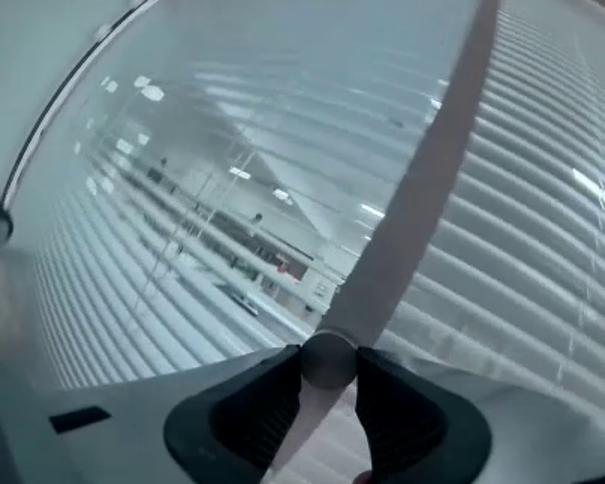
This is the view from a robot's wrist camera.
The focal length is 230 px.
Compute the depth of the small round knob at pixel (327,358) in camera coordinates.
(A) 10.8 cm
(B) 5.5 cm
(A) 10.8 cm
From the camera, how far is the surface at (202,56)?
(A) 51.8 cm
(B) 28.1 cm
(B) 28.1 cm
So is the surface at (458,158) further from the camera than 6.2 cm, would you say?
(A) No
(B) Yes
(B) Yes
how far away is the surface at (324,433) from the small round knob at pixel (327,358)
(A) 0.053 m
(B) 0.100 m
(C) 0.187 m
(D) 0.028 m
(A) 0.053 m
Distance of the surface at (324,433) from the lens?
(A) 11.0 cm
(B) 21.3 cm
(A) 11.0 cm
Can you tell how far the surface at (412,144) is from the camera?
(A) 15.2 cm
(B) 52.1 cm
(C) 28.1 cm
(A) 15.2 cm
